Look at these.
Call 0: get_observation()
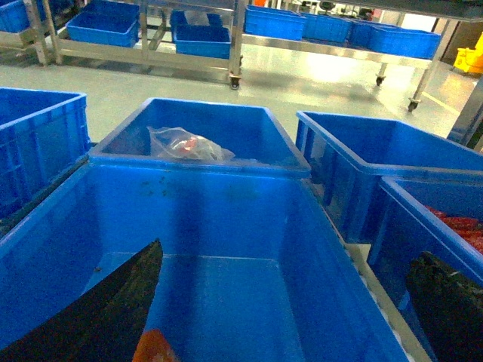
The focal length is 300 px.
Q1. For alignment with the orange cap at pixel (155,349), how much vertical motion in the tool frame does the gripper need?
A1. Down by 259mm

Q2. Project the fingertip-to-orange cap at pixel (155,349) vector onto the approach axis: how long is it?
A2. Around 125mm

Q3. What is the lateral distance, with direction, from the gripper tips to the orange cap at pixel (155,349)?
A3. Left by 114mm

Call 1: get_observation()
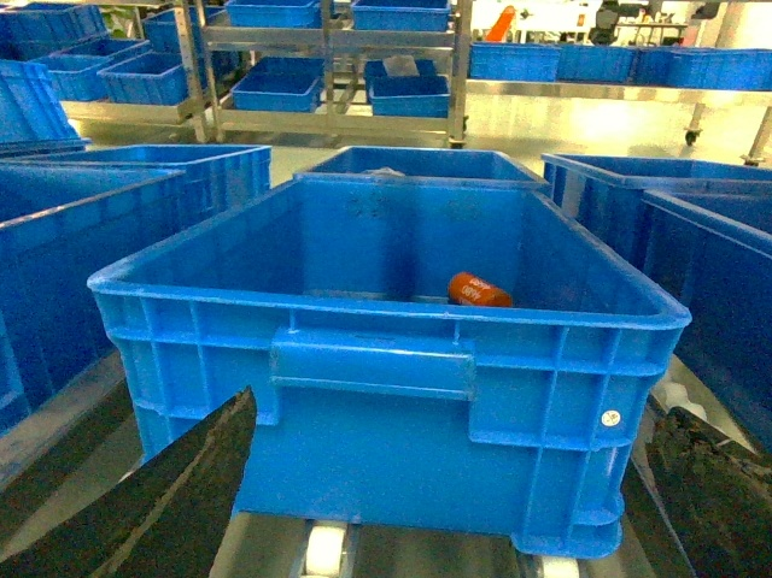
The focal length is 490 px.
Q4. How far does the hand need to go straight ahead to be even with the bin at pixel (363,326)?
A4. Around 129mm

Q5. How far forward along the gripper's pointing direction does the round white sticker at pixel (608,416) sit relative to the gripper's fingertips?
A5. Around 121mm

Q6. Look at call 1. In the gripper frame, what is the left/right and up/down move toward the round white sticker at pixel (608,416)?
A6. Right by 106mm, down by 118mm

